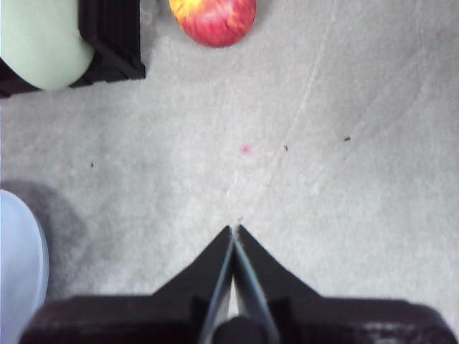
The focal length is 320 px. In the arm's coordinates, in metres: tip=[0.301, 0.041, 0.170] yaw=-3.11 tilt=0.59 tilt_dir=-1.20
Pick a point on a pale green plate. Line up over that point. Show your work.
Pale green plate: pixel (39, 39)
Spot straight below the gripper: (272, 232)
Offset right in the image ≈ -0.139 m
Offset up in the image ≈ 0.123 m
Image right, in the arm's axes = (cos(yaw), sin(yaw)) = (cos(-3.11), sin(-3.11)) = (-1.000, -0.032)
Image up, in the arm's axes = (-sin(yaw), cos(yaw)) = (0.032, -1.000)
Move = offset right × image right + offset up × image up = -0.139 × (-1.000, -0.032) + 0.123 × (0.032, -1.000) = (0.143, -0.119) m
New position = tip + move = (0.301, 0.041) + (0.143, -0.119) = (0.444, -0.078) m
Length of the move = √(0.143² + (-0.119)²) = 0.186 m
Lined up before the move (within 0.02 m)? 0.186 ≥ 0.02, so no
